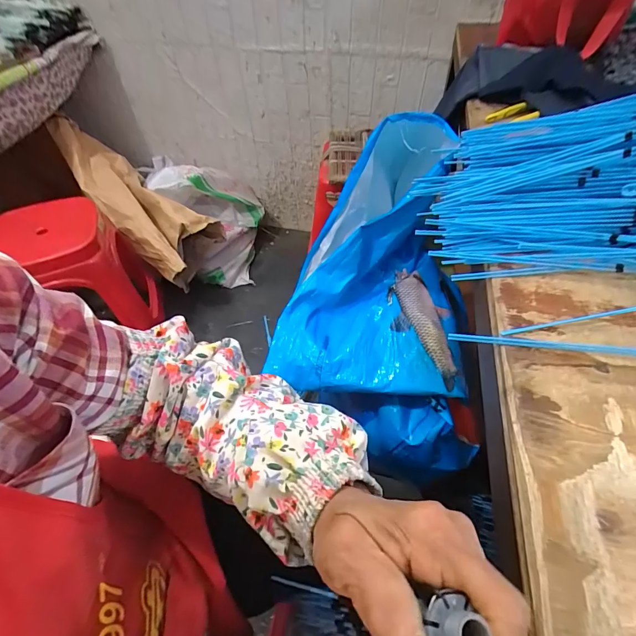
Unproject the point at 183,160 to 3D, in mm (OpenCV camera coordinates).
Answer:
(-549, -642, 1497)

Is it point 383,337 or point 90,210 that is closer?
point 383,337

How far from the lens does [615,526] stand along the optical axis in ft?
0.74

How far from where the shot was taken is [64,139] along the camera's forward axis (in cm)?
120.9

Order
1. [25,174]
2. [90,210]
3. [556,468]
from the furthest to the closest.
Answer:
[25,174], [90,210], [556,468]

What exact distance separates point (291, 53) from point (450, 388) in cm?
114.6

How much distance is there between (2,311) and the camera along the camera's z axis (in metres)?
0.20

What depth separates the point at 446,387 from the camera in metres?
0.54

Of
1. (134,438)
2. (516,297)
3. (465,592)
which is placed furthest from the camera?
(516,297)

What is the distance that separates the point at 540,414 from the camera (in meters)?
0.27

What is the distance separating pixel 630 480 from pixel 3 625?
369mm

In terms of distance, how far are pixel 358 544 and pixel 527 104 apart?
0.76m

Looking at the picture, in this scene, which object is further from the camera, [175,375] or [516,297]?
[516,297]

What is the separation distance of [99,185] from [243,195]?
500 mm

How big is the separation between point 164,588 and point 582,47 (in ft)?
3.45

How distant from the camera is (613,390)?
0.934 feet

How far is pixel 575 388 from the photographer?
0.28m

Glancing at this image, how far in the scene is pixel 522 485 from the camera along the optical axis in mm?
242

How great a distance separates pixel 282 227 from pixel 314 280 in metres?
1.12

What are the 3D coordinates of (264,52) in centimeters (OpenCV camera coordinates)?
(-16.6, -82.6, 113.9)

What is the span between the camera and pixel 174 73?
48.72 inches

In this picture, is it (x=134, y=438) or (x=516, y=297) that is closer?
(x=134, y=438)

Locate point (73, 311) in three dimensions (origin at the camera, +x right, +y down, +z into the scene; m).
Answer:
(-0.165, -0.005, 0.248)
